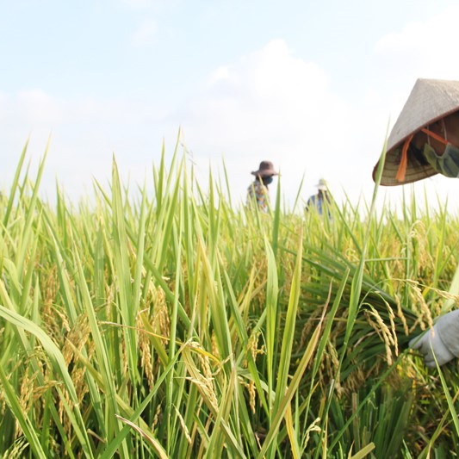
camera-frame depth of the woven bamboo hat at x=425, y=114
I'd estimate 1.69 meters.
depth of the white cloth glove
Looks like 1.58 meters.
